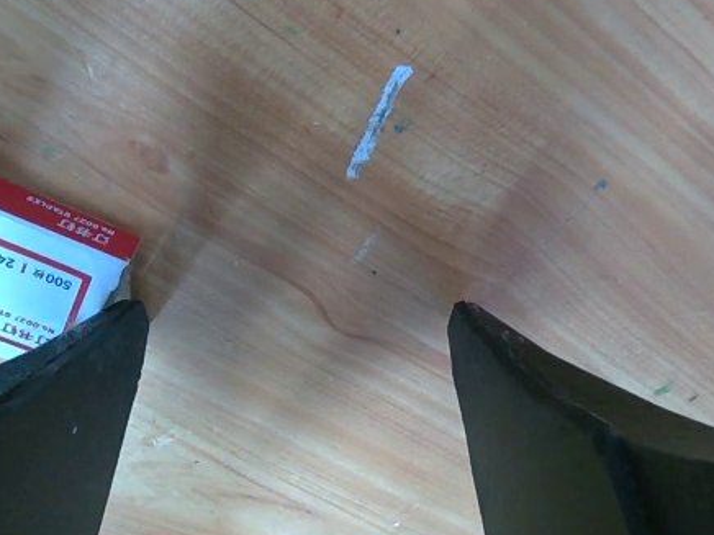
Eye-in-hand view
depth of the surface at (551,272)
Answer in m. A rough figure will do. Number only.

0.15

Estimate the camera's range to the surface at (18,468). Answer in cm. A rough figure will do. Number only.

9

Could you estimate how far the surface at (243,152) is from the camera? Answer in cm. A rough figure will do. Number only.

13

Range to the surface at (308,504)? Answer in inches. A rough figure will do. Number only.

8

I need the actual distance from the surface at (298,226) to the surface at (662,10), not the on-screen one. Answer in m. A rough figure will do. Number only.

0.08

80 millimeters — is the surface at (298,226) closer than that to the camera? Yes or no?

no

